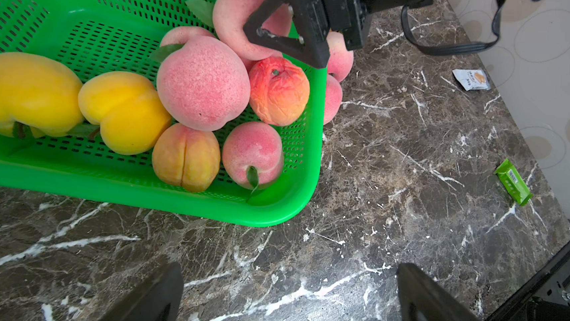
How far away from the fingertips is the pink-and-cream round peaches @ column 202, row 86? [millimetres]

153 mm

Left/right offset of the yellow peaches @ column 126, row 109 with respect to the end effector? [millimetres]

157 mm left

Which horizontal and vertical shift centers the end effector on the orange-red peach? [millimetres]

9 mm left and 28 mm up

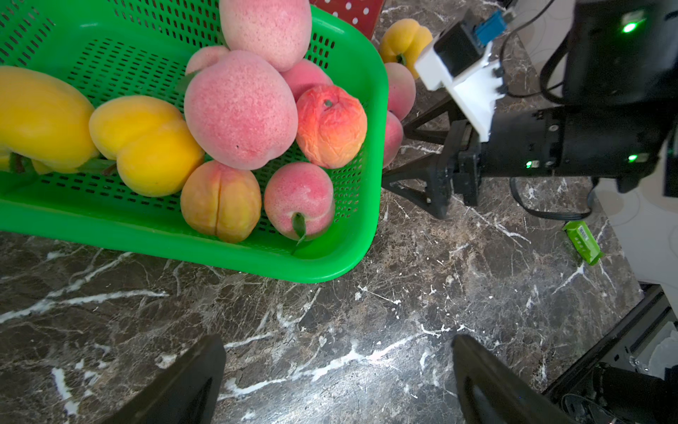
How far away from the fingertips is the green basket @ column 370, row 155? [millimetres]

177 mm

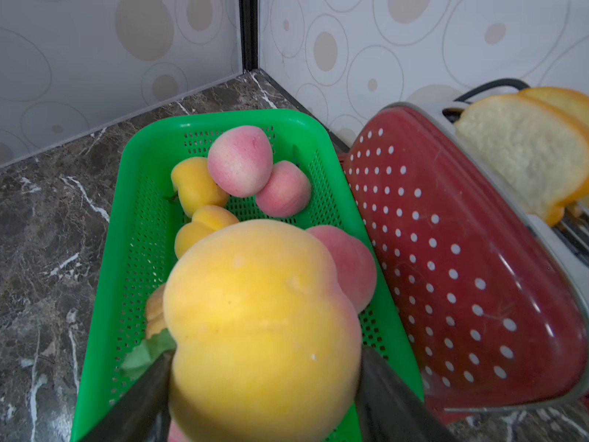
How far away from the fingertips is the red white-dotted toaster? [millimetres]

154 mm

